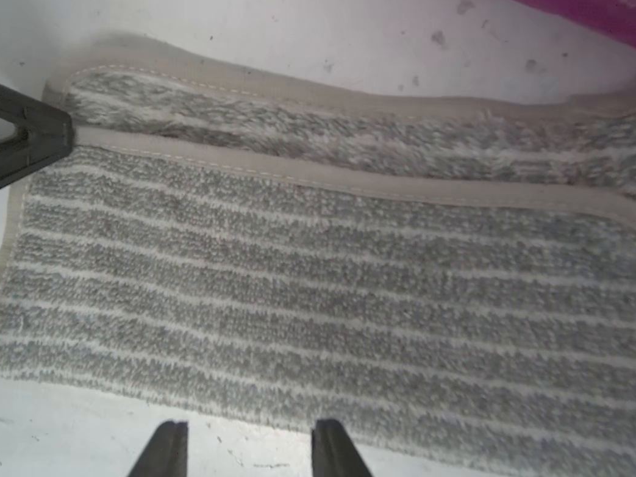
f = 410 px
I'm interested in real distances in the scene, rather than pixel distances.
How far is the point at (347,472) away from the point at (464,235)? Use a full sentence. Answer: As the crow flies, the point at (347,472) to the point at (464,235) is 0.099 meters.
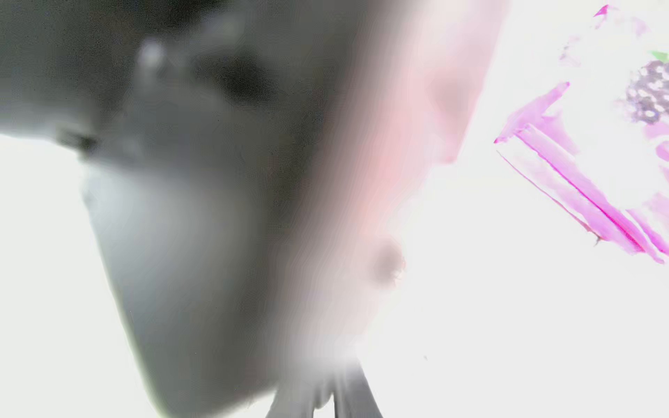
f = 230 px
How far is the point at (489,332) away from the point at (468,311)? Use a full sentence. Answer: As the crow flies, the point at (489,332) to the point at (468,311) is 0.021 meters.
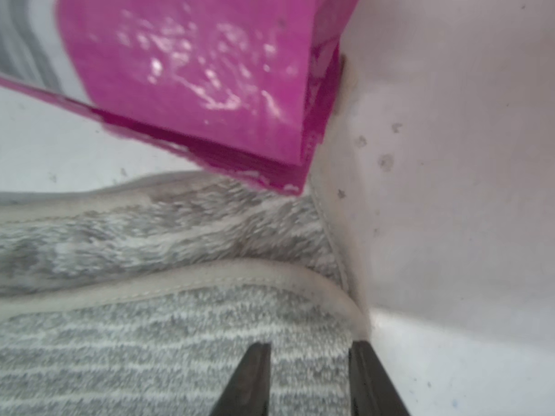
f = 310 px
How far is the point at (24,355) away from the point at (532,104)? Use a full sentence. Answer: As the crow flies, the point at (24,355) to the point at (532,104) is 0.210 meters.
